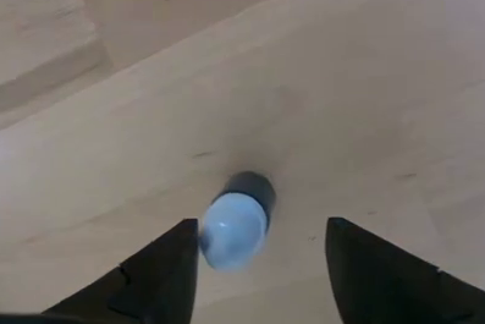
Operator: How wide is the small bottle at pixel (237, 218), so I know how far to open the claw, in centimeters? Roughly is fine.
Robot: Around 2 centimeters
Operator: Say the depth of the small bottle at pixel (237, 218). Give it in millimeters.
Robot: Around 117 millimeters
